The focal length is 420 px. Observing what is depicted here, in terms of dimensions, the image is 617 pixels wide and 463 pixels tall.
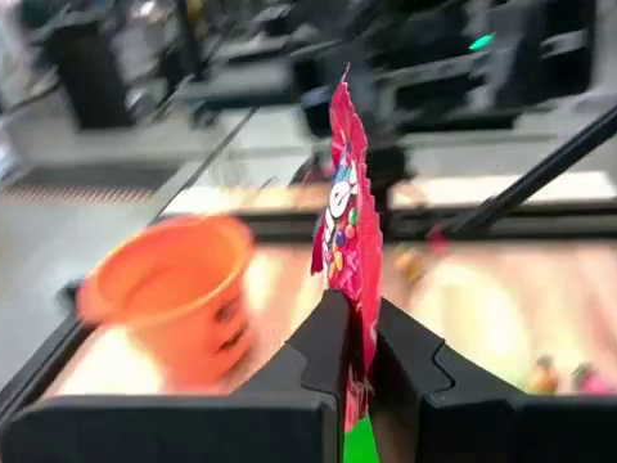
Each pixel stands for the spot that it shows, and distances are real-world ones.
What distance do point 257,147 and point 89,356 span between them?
2770 millimetres

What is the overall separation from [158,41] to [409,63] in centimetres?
477.6

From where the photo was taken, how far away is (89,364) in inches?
19.81

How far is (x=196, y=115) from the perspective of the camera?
0.96 metres

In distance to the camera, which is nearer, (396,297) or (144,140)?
(396,297)

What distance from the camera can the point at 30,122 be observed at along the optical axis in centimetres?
462.4

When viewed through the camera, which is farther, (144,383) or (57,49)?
(57,49)

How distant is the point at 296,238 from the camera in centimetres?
63.6

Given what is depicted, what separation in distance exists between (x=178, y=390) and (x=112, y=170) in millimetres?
3200

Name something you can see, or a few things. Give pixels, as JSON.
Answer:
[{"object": "orange basket", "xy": [178, 302]}]

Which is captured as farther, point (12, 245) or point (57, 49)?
point (57, 49)

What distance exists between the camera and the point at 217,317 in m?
0.39

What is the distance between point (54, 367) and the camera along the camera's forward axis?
19.68 inches

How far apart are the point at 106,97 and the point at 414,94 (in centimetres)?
426.1

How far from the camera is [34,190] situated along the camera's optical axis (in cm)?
317.4

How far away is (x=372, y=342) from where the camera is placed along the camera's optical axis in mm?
83

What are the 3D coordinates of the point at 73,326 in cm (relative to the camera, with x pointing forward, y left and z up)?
(54.5, 30.7, -12.4)

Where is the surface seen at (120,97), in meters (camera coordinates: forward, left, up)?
(3.874, 1.741, 1.244)
